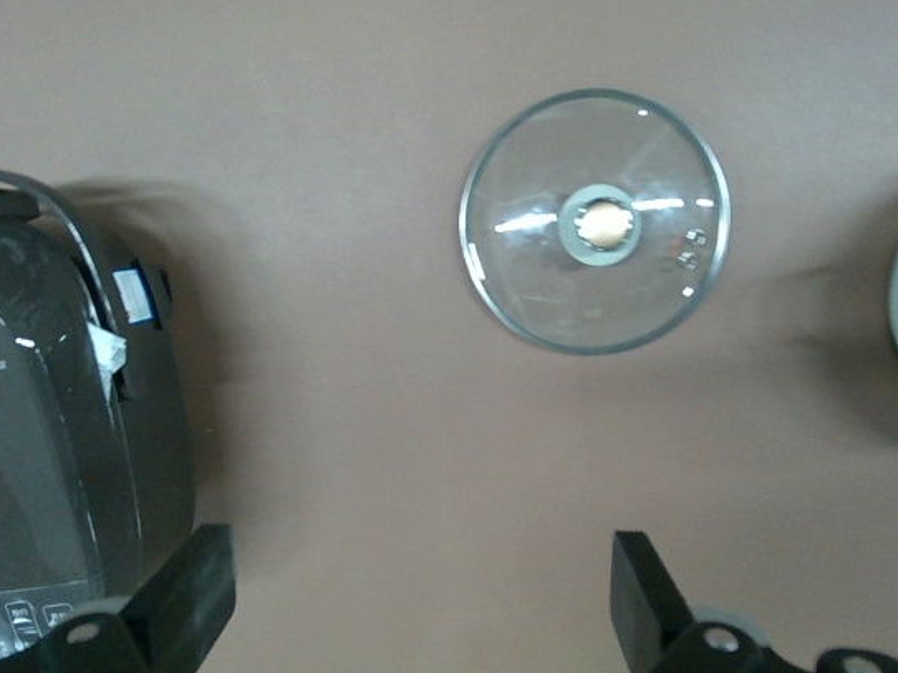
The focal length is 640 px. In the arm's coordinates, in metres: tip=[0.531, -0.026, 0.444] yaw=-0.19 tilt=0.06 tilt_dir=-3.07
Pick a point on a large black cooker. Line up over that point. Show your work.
Large black cooker: pixel (28, 400)
Where the gripper would land: (481, 340)
Error right in the image ≈ -0.304 m
Error up in the image ≈ -0.013 m
Image right, in the arm's axes = (cos(yaw), sin(yaw)) = (cos(-0.19), sin(-0.19)) = (0.982, -0.189)
Image up, in the arm's axes = (-sin(yaw), cos(yaw)) = (0.189, 0.982)
Move = error right · image right + error up · image up = -0.304 · (0.982, -0.189) + (-0.013) · (0.189, 0.982) = (-0.301, 0.045) m
New position = tip + move = (0.531, -0.026) + (-0.301, 0.045) = (0.230, 0.019) m
Length of the move = √((-0.301)² + 0.045²) = 0.304 m
Lined up before moving (within 0.02 m)? 0.304 ≥ 0.02, so no
